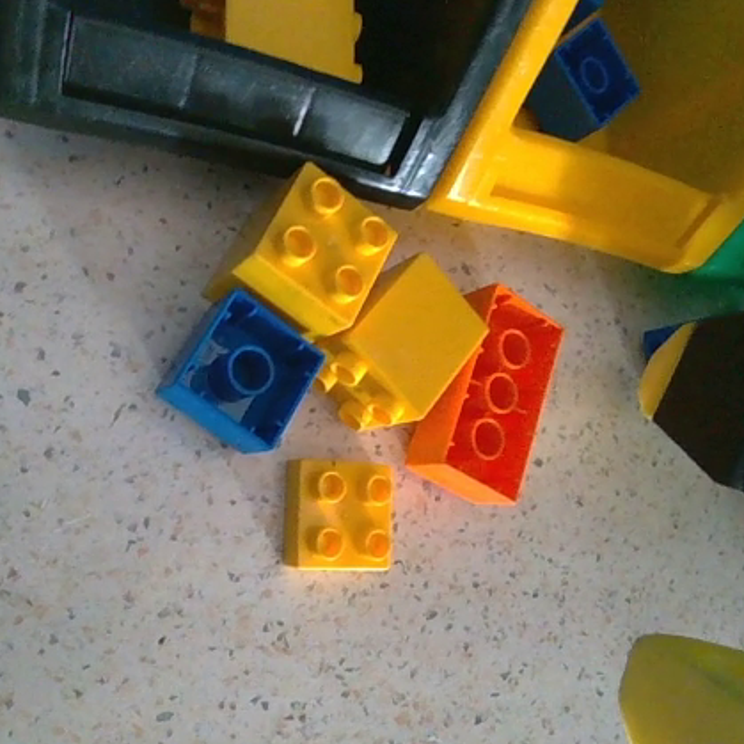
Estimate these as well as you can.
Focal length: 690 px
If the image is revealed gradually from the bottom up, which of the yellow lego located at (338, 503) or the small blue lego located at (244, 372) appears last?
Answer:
The small blue lego.
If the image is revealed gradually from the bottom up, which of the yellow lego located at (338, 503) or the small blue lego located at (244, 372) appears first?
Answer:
The yellow lego.
